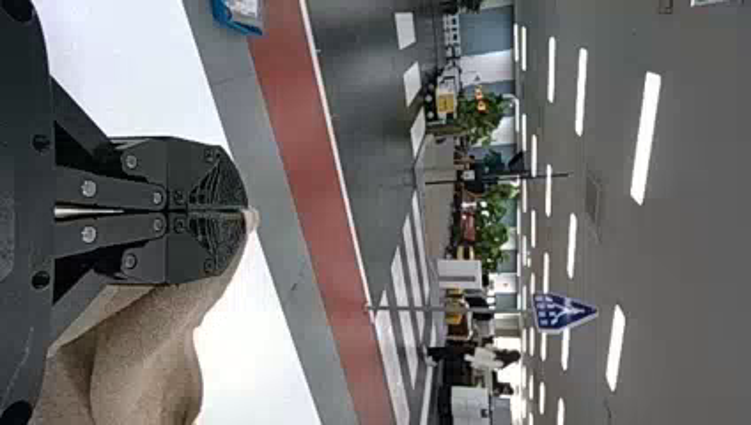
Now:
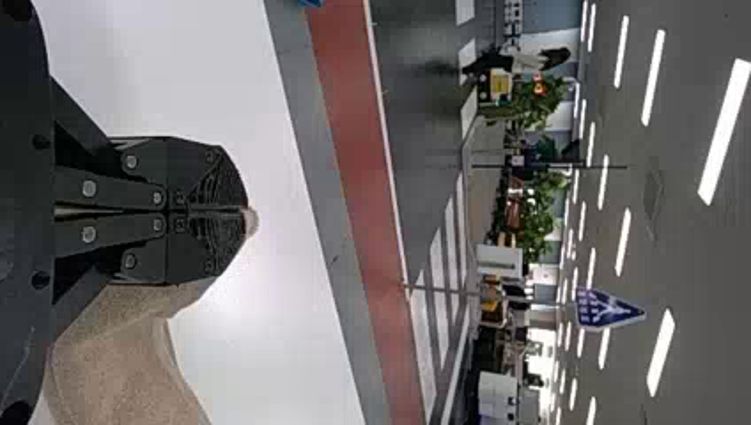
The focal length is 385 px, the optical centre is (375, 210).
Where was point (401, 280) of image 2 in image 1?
[364, 303]
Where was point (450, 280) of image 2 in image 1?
[414, 298]
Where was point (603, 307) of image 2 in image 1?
[559, 309]
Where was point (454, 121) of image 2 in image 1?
[404, 141]
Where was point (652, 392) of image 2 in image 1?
[612, 387]
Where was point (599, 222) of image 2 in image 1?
[549, 228]
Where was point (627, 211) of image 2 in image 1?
[573, 216]
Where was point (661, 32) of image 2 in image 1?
[583, 51]
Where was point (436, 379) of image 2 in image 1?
[408, 400]
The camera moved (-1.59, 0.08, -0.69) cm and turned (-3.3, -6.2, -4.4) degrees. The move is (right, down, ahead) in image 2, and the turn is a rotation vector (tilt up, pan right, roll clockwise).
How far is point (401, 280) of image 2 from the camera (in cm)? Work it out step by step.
Same point in image 1: (364, 303)
Lens distortion: small
Without the rotation = (364, 303) rotated by (3.3, 6.2, 4.4) degrees = (399, 280)
Disparity in x = 399 − 401 = -2 px, too small to triangulate
Depth by eye ≈ 378.8 cm
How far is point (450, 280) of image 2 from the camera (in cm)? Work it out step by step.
Same point in image 1: (414, 298)
Lens distortion: small
Without the rotation = (414, 298) rotated by (3.3, 6.2, 4.4) degrees = (450, 280)
Disparity in x = 450 − 450 = 0 px, too small to triangulate
Depth by eye ≈ 602.3 cm
